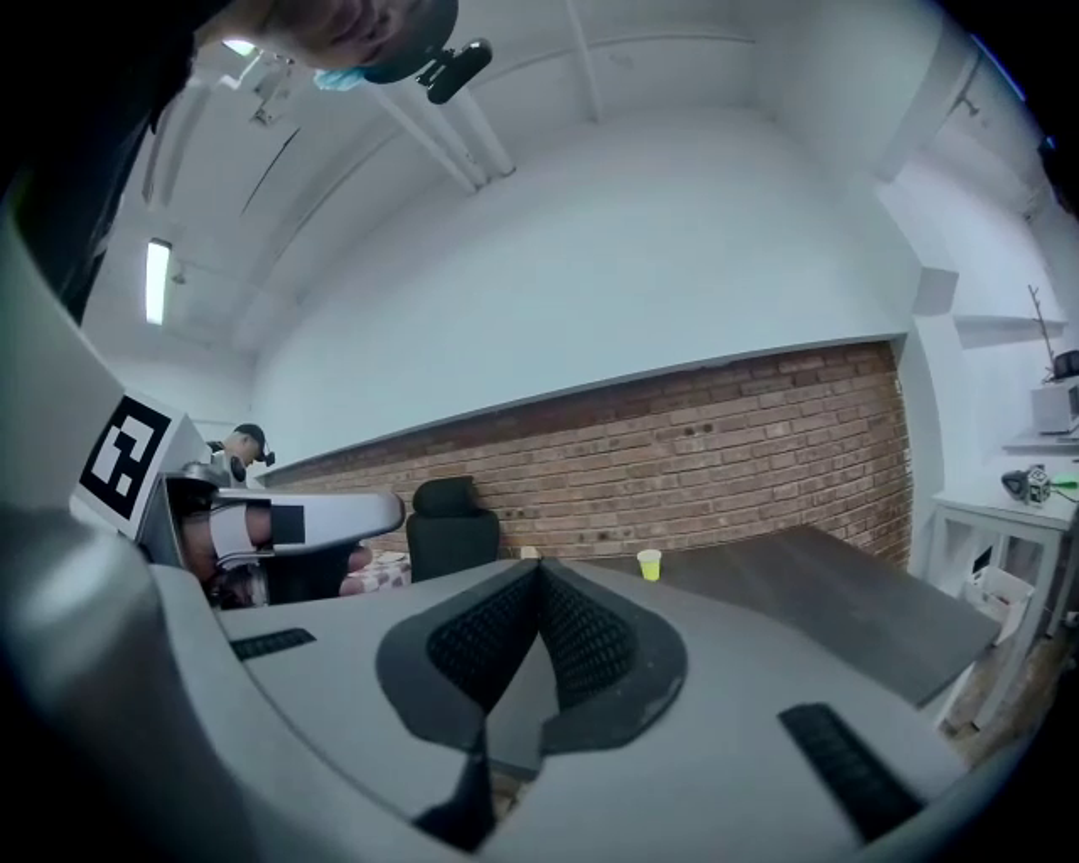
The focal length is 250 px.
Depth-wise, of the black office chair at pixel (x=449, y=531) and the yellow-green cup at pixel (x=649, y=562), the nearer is the yellow-green cup.
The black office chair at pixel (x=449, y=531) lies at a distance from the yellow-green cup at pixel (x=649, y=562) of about 77 cm.
